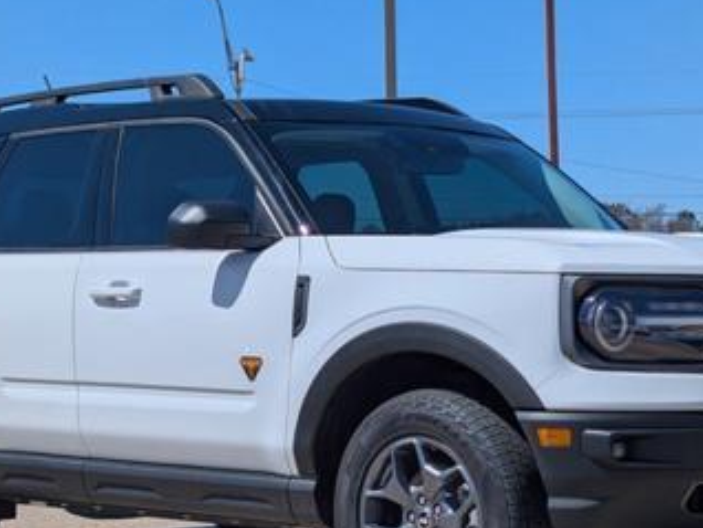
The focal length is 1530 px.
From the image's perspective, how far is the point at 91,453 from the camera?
20.6 ft

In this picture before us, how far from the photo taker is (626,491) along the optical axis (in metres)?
4.71

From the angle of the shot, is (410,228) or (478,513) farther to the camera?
(410,228)

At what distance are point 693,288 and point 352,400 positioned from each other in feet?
4.49

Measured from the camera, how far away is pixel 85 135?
263 inches

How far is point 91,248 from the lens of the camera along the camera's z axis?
641 cm

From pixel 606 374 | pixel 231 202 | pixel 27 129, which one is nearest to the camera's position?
pixel 606 374

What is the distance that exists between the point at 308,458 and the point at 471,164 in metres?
1.55

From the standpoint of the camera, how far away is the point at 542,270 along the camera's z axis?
16.0 ft

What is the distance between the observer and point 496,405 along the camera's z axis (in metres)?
5.19

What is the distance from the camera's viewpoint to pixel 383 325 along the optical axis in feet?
17.3

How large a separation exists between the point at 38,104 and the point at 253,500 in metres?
2.49

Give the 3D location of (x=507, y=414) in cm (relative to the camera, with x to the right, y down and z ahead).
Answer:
(52, 51, 513)

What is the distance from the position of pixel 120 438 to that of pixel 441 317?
165 cm

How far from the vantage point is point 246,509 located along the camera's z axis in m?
5.70

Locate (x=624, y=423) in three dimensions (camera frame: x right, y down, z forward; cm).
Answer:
(85, 49, 471)

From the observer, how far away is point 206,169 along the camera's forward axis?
20.1 ft

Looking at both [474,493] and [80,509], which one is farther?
[80,509]

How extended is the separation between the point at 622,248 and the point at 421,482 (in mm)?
1051

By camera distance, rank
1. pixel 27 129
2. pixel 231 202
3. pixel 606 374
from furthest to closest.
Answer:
1. pixel 27 129
2. pixel 231 202
3. pixel 606 374

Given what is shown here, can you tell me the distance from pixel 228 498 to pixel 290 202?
1.13 meters

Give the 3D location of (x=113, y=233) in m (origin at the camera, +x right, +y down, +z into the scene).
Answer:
(-0.97, -0.13, 6.36)
